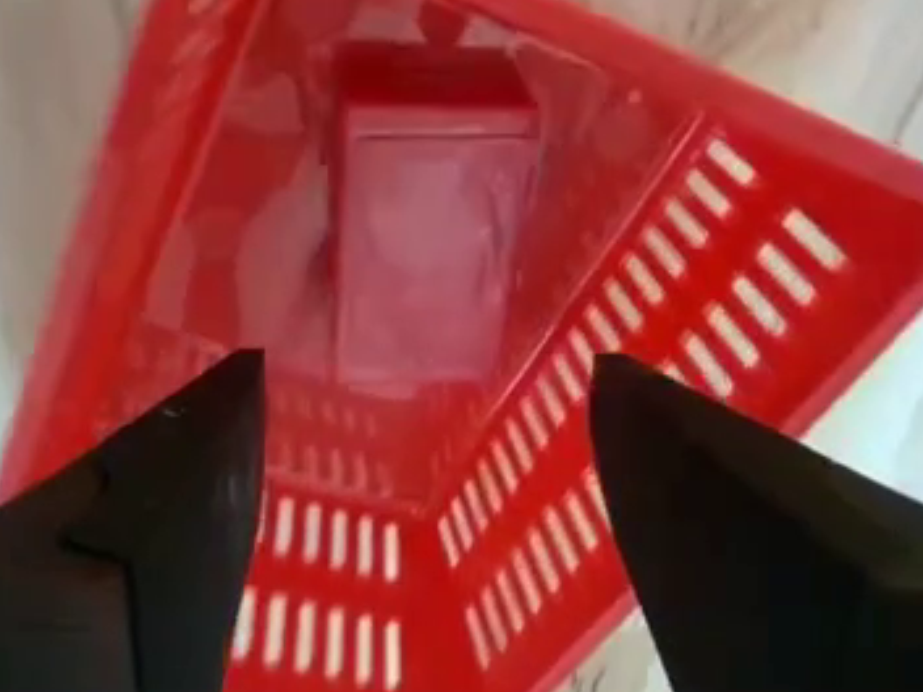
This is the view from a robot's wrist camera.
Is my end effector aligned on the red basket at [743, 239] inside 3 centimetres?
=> no
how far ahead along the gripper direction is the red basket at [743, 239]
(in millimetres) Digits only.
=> 44
